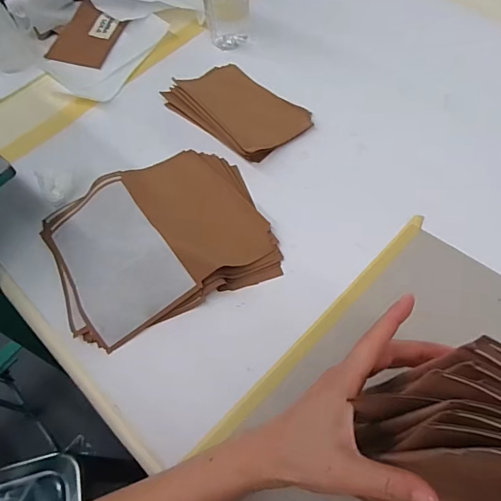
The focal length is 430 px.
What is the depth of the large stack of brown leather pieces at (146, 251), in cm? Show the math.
Endpoints: (66, 314), (269, 222)
True span ≈ 25.6 cm
Apparent span = sqrt((269 - 66)^2 + (314 - 222)^2) = 223 px
Distance from the camera = focal length * true span / apparent span = 430 * 25.6 / 223 = 49.4 cm
